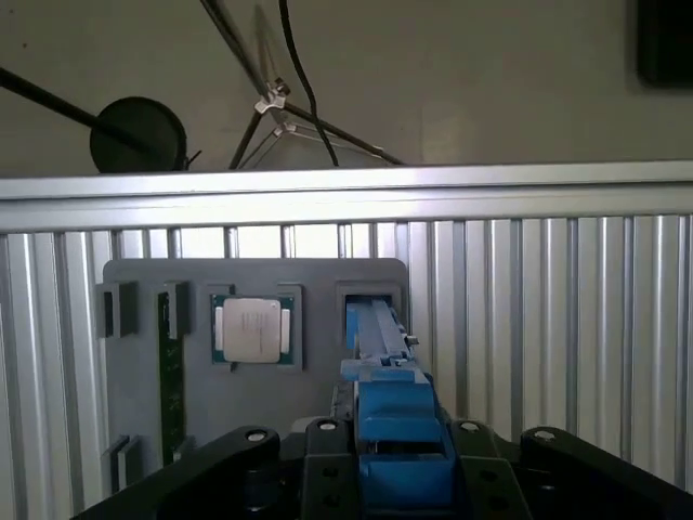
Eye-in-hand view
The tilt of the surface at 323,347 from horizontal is 5°.
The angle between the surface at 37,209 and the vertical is 90°.
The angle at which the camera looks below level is 88°.
